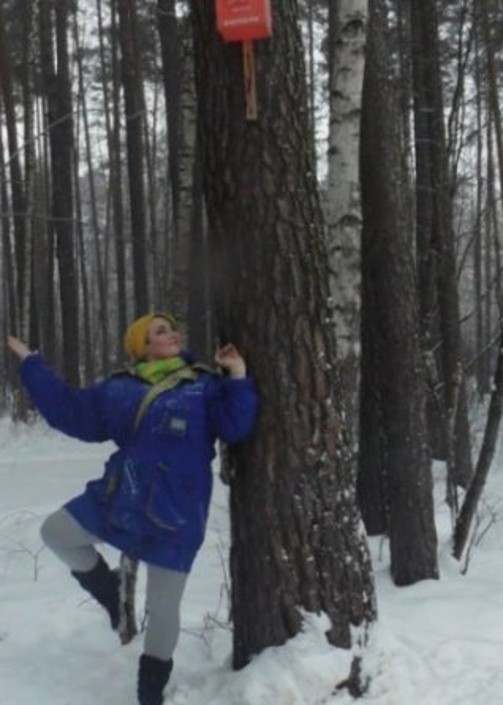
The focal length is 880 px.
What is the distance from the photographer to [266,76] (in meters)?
3.09

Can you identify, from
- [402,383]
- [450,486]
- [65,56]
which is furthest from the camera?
[65,56]

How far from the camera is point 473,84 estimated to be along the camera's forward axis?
1714 cm

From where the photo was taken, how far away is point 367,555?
340 centimetres

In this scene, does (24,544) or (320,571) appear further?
(24,544)

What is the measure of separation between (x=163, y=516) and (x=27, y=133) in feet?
39.0

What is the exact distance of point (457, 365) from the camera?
653 centimetres

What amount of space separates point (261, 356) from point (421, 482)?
1.94 m

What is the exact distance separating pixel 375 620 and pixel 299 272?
131cm

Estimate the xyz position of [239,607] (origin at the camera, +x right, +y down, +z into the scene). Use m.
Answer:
(-0.04, 0.92, 3.28)

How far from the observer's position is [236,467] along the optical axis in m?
3.27

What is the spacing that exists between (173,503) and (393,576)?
2068 millimetres

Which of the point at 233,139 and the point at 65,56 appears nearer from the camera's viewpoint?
the point at 233,139

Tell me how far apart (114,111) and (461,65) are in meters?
15.4

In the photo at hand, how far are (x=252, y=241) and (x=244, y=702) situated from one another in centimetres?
156

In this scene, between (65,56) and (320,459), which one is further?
(65,56)

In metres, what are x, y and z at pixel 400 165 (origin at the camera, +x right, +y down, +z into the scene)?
(0.88, -1.11, 5.14)

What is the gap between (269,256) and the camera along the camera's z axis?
3130mm

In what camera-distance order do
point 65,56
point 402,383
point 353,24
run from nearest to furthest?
point 353,24
point 402,383
point 65,56

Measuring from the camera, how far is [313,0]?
1562 cm

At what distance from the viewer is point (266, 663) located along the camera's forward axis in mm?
3100

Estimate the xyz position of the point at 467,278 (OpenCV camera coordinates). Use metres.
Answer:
(9.46, -3.24, 38.60)

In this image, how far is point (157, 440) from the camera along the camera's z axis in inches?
123
